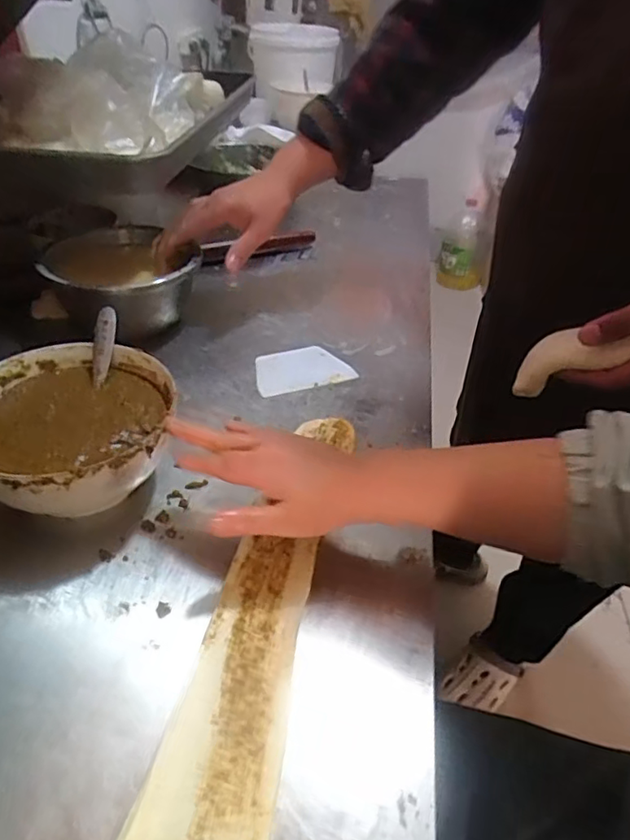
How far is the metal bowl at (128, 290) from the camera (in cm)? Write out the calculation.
Edges: (35, 267), (200, 267)
Real size ≈ 20.6 cm
Apparent size = 200 - 35 = 165 px
Focal length ≈ 570 px
Depth = focal length × real size / apparent size = 570 × 20.6 / 165 = 71.2 cm
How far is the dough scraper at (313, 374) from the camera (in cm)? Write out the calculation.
Edges: (256, 387), (353, 368)
Real size ≈ 11.5 cm
Apparent size = √((353 - 256)² + (387 - 368)²) = 99 px
Depth = focal length × real size / apparent size = 570 × 11.5 / 99 = 66.2 cm
